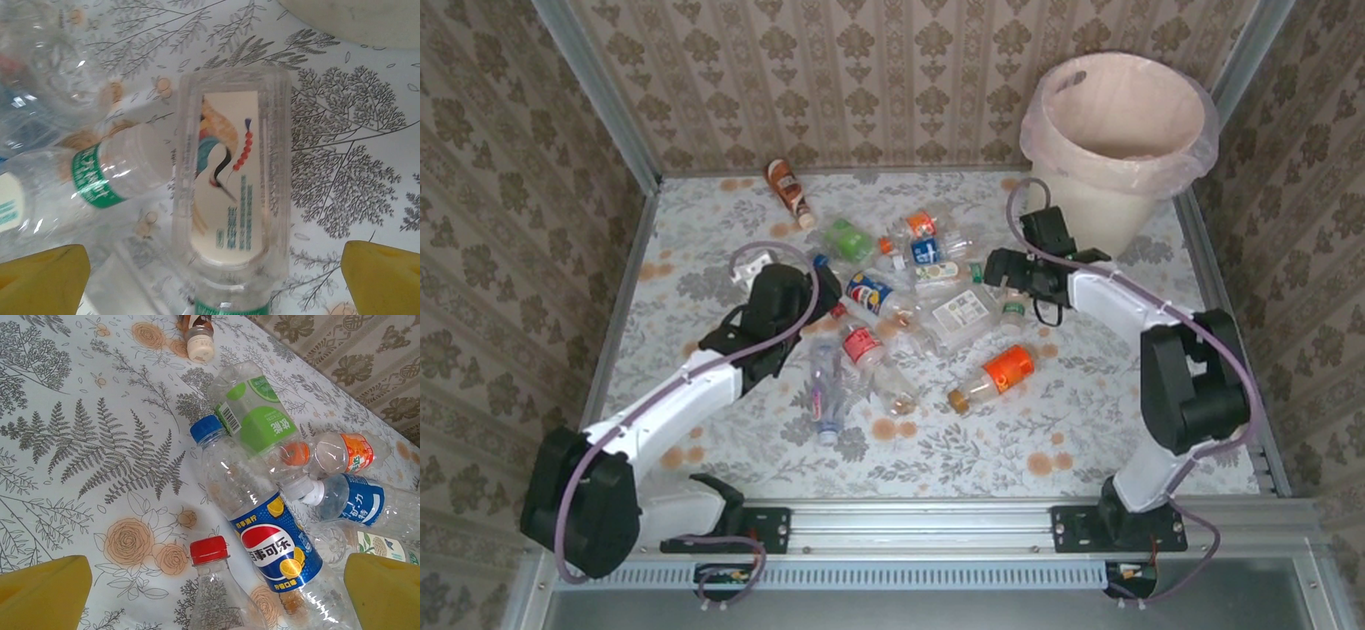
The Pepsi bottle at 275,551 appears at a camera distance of 21.8 cm.
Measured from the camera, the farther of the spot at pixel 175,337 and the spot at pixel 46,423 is the spot at pixel 175,337.
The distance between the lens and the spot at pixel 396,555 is 27.7 cm.
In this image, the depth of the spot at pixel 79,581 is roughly 8.8 cm.
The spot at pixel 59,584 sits 7.7 cm from the camera.
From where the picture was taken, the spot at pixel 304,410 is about 39.0 cm away.
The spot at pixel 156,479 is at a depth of 24.6 cm.
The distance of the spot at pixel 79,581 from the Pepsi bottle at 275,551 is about 16.7 cm.
